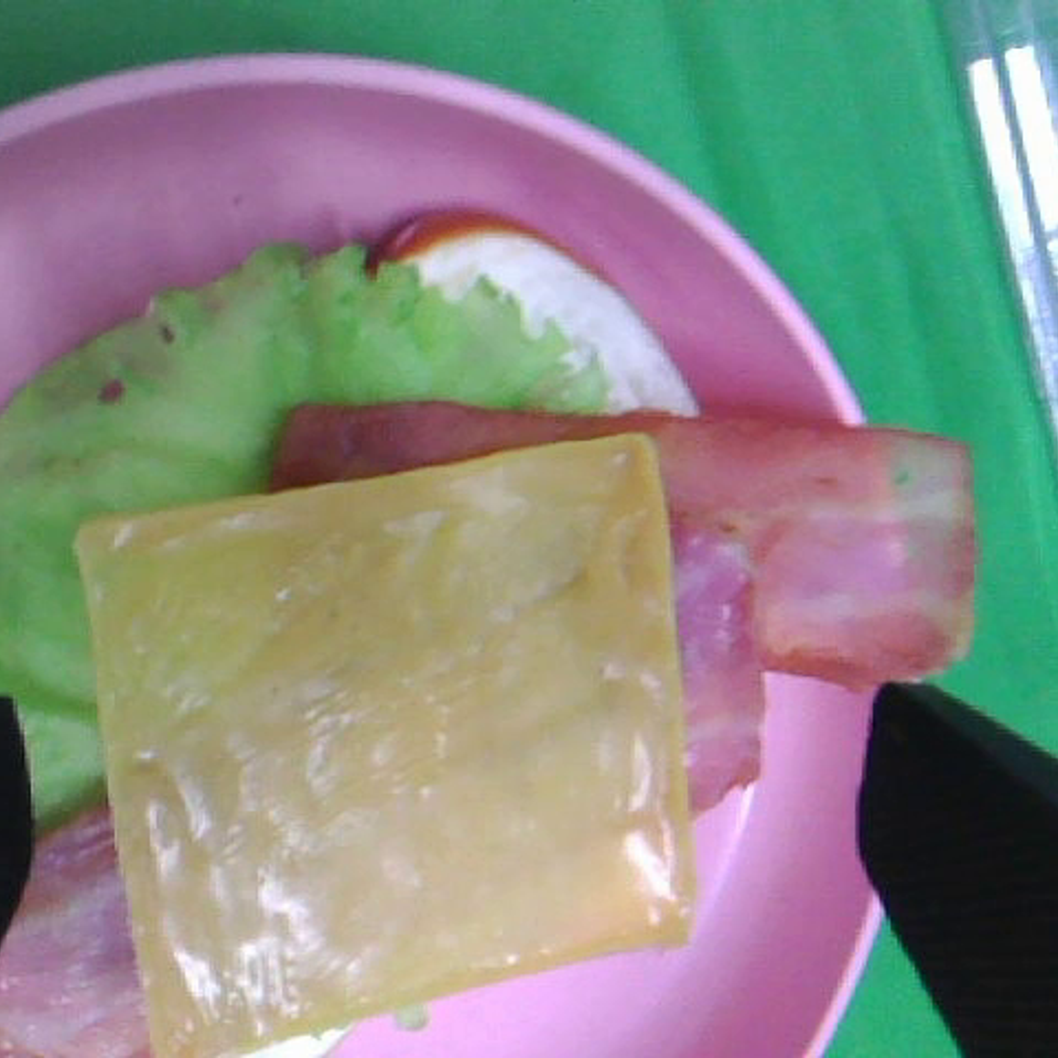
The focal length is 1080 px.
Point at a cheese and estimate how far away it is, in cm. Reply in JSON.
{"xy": [389, 695], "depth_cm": 16.4}
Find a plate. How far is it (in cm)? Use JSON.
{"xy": [31, 230], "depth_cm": 15.5}
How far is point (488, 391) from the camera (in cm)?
16.9
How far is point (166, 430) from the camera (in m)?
0.154
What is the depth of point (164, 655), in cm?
15.2
